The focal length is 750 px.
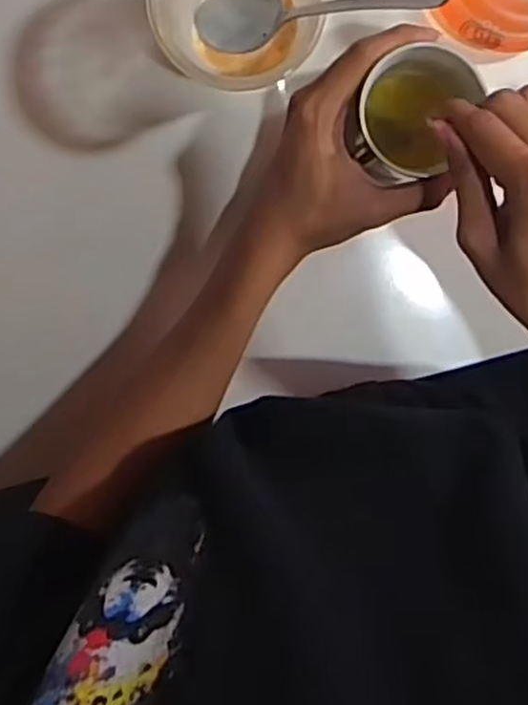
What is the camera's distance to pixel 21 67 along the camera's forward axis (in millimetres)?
476

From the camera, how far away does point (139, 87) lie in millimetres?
473

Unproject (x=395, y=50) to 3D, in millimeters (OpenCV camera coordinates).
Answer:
(68, -157, 370)

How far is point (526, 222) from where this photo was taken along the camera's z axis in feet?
1.045

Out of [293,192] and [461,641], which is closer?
[461,641]

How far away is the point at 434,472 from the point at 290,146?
188 mm

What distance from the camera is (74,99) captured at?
18.79 inches

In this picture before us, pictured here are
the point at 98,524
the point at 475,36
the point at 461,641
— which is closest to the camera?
the point at 461,641

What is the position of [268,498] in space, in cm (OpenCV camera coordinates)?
(0.3, 6.5, 35.1)

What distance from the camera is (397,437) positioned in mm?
396

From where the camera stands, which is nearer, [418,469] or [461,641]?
[461,641]

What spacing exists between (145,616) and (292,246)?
8.20 inches

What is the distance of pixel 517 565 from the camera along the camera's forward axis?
1.023 feet

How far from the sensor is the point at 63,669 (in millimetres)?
295

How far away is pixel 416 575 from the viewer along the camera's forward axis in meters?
0.303

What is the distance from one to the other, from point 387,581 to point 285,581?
0.129 ft

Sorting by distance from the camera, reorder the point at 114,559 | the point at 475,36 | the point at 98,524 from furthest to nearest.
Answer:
the point at 475,36, the point at 98,524, the point at 114,559

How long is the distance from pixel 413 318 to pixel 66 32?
0.290m

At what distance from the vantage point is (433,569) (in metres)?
0.305

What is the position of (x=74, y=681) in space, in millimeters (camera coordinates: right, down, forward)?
(-66, 115, 288)

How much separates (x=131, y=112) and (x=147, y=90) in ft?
0.059

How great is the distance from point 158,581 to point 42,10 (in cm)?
35.3

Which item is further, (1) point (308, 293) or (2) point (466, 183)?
(1) point (308, 293)
